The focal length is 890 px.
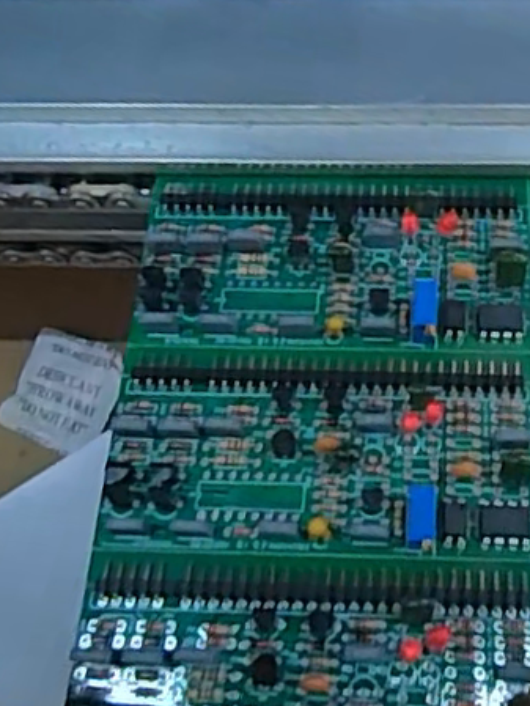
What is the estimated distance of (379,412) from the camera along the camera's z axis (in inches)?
6.81

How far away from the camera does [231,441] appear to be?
17.6 centimetres

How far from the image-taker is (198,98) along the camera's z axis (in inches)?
7.62

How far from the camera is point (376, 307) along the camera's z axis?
0.18 meters

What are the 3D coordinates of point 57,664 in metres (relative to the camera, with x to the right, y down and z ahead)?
(-0.056, 0.085, 0.262)

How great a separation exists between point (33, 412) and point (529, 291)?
17.1cm

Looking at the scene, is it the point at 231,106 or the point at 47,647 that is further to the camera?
the point at 47,647

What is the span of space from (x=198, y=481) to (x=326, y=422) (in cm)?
2.7

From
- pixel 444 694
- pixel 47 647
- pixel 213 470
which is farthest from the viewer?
pixel 47 647

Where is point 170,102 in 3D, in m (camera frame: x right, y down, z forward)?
(-0.020, -0.055, 0.195)

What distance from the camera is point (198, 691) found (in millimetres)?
160

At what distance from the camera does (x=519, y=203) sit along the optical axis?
18.4 cm

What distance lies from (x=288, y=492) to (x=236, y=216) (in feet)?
0.20

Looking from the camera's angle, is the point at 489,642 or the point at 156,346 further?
the point at 156,346

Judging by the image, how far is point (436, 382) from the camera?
173mm

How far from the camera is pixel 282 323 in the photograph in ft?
0.60

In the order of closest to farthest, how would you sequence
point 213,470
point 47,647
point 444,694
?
point 444,694 < point 213,470 < point 47,647

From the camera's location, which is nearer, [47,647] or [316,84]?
[316,84]

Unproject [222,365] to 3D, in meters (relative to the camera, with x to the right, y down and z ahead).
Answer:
(-0.008, 0.002, 0.181)

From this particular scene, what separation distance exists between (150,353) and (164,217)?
1.26 inches

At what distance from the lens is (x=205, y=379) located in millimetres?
181

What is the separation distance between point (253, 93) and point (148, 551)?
0.10m
